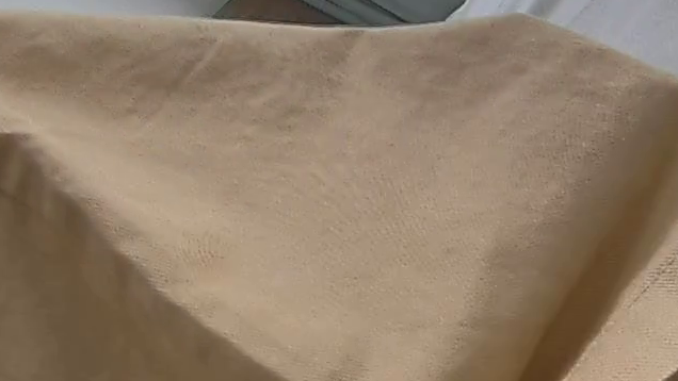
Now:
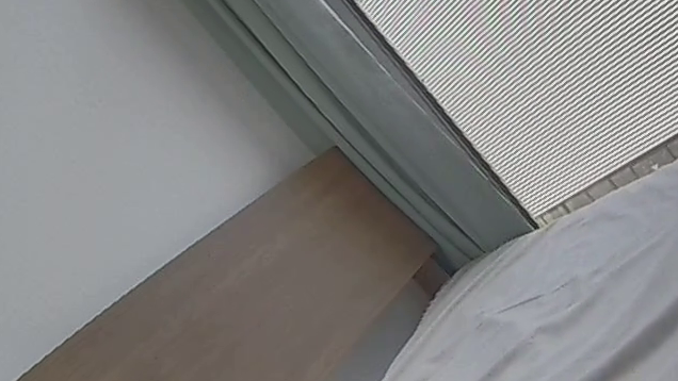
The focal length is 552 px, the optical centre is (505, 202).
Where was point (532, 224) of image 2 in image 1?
out of view
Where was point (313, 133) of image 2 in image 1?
out of view
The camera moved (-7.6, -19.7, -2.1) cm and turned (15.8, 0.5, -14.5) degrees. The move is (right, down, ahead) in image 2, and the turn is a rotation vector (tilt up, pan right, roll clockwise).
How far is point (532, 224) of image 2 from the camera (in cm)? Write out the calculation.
Match in image 1: out of view, so can't triangulate
Estimated depth ≈ 139.6 cm
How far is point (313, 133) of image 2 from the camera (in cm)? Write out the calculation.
Match in image 1: out of view, so can't triangulate
Estimated depth ≈ 142.8 cm
